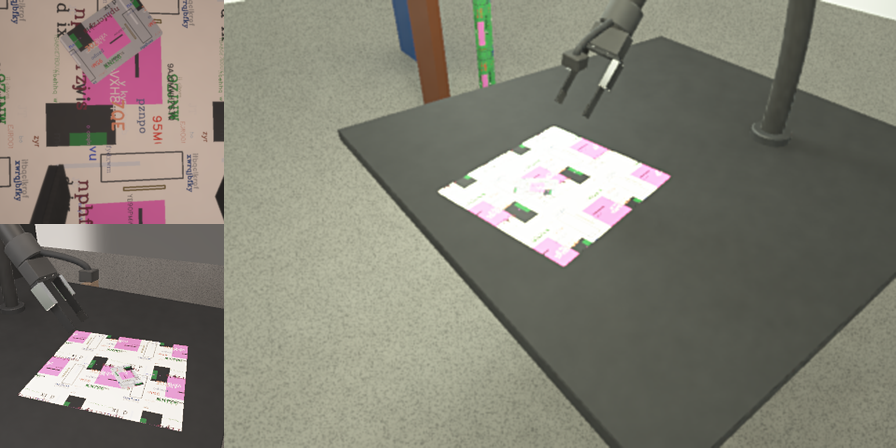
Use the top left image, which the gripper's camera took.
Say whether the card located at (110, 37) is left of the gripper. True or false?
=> true
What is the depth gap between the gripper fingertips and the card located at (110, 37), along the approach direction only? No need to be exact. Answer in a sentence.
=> The gripper's remaining advance to be level with the card located at (110, 37) is 16 cm.
